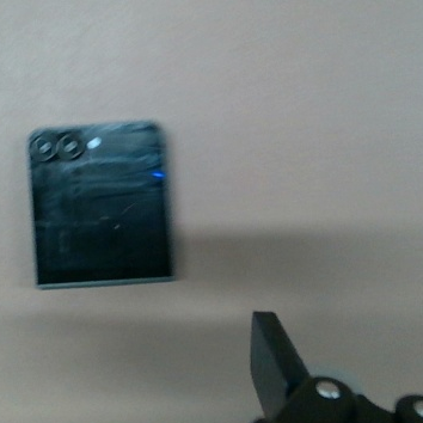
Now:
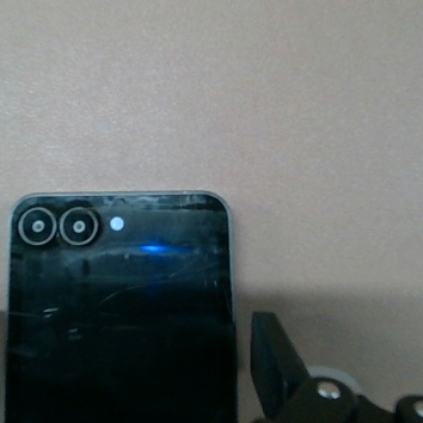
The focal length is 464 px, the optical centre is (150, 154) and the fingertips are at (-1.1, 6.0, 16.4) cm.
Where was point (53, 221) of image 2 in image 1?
[53, 144]
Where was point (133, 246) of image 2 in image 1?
[105, 155]
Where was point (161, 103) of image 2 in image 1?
[121, 60]
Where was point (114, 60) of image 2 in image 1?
[88, 27]
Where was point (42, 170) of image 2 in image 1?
[44, 111]
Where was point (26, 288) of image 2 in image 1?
[41, 188]
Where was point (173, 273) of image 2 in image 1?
[132, 172]
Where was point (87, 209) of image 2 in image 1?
[75, 135]
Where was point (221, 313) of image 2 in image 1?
[161, 212]
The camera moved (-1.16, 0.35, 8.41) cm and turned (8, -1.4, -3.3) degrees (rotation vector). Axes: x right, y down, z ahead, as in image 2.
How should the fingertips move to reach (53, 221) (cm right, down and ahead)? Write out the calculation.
Same point in image 1: (53, 144)
Lens distortion: small, but there's too little parallax to triangulate reliably
Depth ≈ 15.5 cm
Right of the camera = (x − centre x) × depth ÷ focal length = (53 − 150) × 15.5 ÷ 464 = -3.2 cm
Down from the camera = (y − centre y) × depth ÷ focal length = (221 − 154) × 15.5 ÷ 464 = 2.2 cm
From the fingertips = (right, down, depth) − fingertips = (-3.2, 2.2, 15.5) − (-1.1, 6.0, 16.4) = (-2.1, -3.8, -0.9) cm
Between the fingers? no
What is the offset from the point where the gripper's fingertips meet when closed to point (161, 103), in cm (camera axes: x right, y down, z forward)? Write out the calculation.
Same point in image 1: (121, 60)
Lens distortion: small
Corrected for the turn = (121, 60) rotated by (-8, 1.4, 3.3) degrees = (136, 125)
Disparity in x = 136 − 161 = -25 px
Pixels from centre = 136 − 150 = -14 px
Depth = (focal length × move right − pixels from centre × move ahead) ÷ disparity = (464 × (-1.16) − (-14) × 8.41) ÷ (-25) = (-538.24 − (-117.74)) ÷ (-25) = -420.5 ÷ (-25) = 16.8 cm
Right of the camera = (x − centre x) × depth ÷ focal length = (161 − 150) × 16.8 ÷ 464 = 0.4 cm
Down from the camera = (y − centre y) × depth ÷ focal length = (103 − 154) × 16.8 ÷ 464 = -1.8 cm
From the fingertips = (right, down, depth) − fingertips = (0.4, -1.8, 16.8) − (-1.1, 6.0, 16.4) = (1.5, -7.8, 0.4) cm
Between the fingers? no
